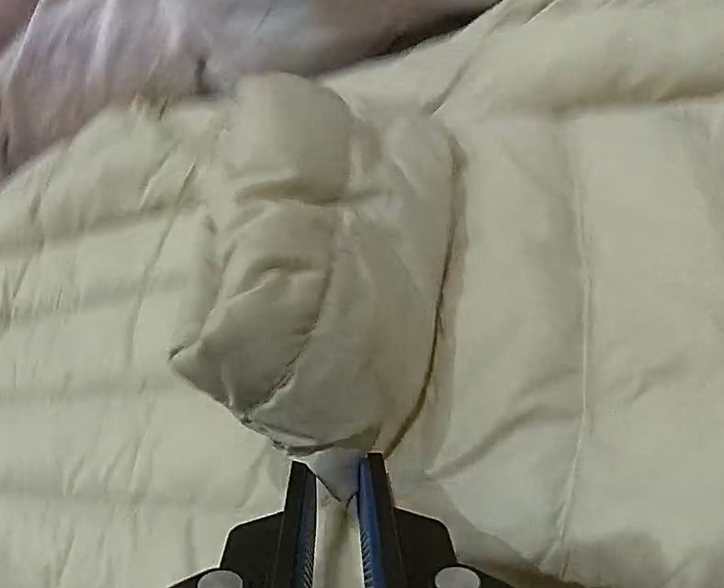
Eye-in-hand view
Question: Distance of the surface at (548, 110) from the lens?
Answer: That's 7.6in.

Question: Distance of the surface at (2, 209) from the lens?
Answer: That's 10.7in.

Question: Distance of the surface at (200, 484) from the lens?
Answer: That's 6.7in.

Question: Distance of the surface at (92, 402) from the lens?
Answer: That's 8.1in.

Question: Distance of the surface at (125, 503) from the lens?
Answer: That's 7.0in.

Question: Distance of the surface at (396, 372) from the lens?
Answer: That's 5.1in.

